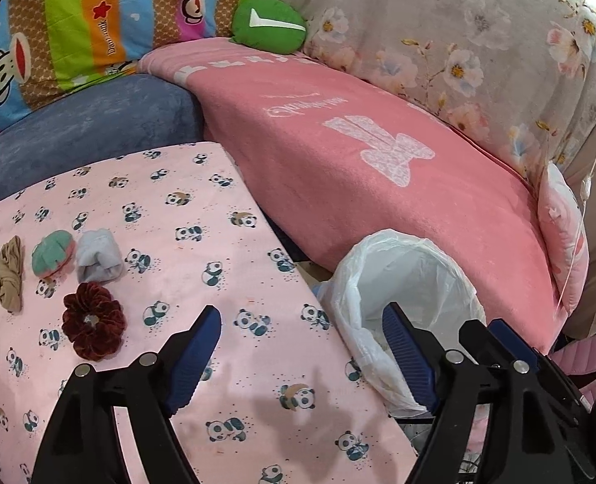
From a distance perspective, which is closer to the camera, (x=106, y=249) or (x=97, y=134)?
(x=106, y=249)

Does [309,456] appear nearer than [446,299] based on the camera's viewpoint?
Yes

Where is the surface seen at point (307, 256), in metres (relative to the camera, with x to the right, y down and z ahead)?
(0.022, 0.033, 0.572)

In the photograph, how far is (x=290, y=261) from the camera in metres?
0.319

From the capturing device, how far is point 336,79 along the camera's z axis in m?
0.799

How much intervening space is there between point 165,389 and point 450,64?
3.514 feet

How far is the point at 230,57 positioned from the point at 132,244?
79.1 centimetres

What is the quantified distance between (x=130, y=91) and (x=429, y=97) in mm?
1066

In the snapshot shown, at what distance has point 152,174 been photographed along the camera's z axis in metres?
0.351

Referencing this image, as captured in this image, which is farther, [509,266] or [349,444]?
[509,266]

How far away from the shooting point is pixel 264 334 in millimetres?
250

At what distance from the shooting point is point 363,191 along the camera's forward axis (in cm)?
41.9

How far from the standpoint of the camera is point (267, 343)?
9.63 inches

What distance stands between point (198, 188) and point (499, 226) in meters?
0.609

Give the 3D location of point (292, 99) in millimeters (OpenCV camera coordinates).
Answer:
(-15, -346, 551)

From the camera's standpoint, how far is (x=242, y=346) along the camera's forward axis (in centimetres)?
23.6

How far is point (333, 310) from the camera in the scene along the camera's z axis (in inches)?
11.06

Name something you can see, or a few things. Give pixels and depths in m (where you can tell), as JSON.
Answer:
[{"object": "green cushion", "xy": [268, 25], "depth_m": 0.829}, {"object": "white bag liner", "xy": [407, 283], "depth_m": 0.429}, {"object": "tan cloth", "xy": [8, 273]}, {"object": "pink blanket", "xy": [382, 163], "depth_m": 0.443}, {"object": "dark red scrunchie", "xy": [92, 327], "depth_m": 0.192}, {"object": "grey rolled cloth", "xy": [98, 256], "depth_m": 0.208}]
